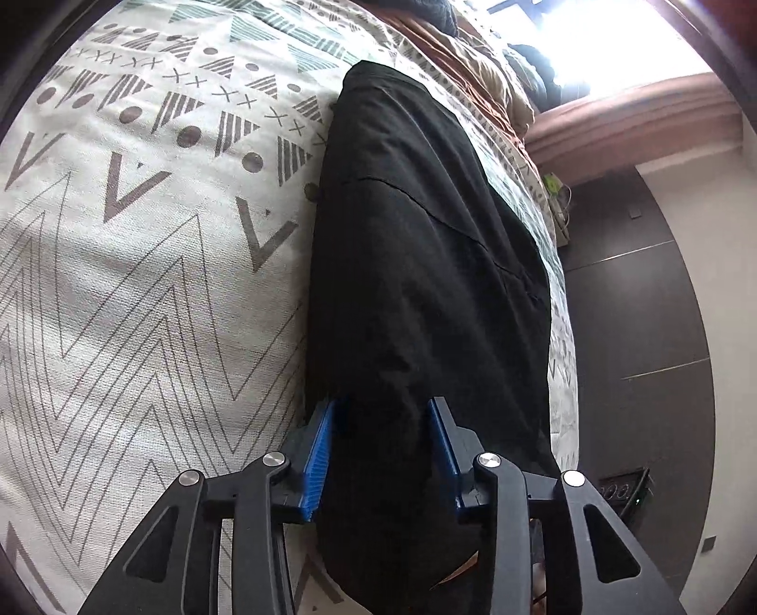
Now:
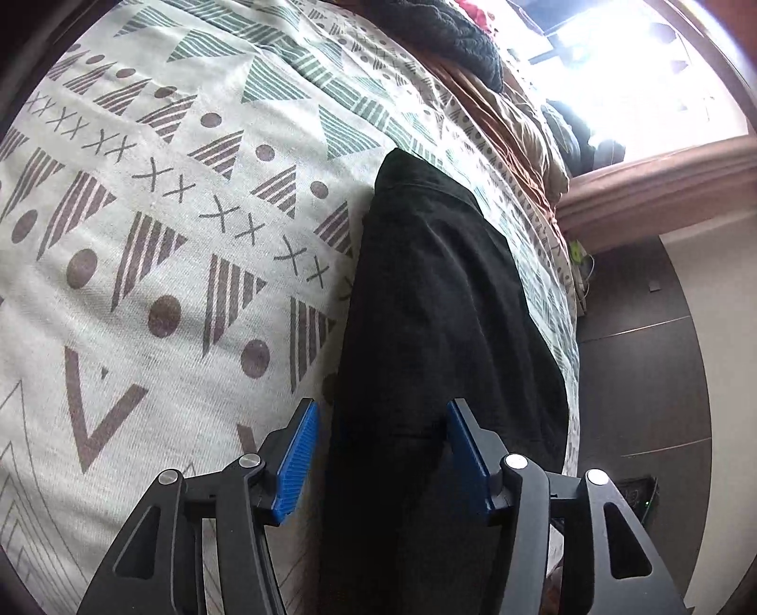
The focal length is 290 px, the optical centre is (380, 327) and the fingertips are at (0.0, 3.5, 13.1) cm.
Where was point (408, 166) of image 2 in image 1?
[369, 66]
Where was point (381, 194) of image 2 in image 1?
[347, 85]
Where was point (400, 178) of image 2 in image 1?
[363, 72]
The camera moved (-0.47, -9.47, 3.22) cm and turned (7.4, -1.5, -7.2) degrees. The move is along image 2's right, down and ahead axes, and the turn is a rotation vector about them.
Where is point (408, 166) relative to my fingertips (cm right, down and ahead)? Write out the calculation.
Match in image 1: (369, 66)
Lens distortion: too large to triangulate
Depth ≈ 17.6 cm
Right of the camera ≈ 1.9 cm
Down from the camera ≈ -11.0 cm
Offset = (right, down, depth) − fingertips = (1.9, -11.0, 17.6) − (0.0, 3.5, 13.1) = (1.9, -14.5, 4.5) cm
Would closing now pinch that exact spot? no
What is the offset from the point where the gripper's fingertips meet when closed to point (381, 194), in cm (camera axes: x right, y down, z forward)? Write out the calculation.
Match in image 1: (347, 85)
Lens distortion: too large to triangulate
Depth ≈ 16.7 cm
Right of the camera ≈ 0.1 cm
Down from the camera ≈ -8.3 cm
Offset = (right, down, depth) − fingertips = (0.1, -8.3, 16.7) − (0.0, 3.5, 13.1) = (0.1, -11.8, 3.6) cm
Would closing now pinch that exact spot? no
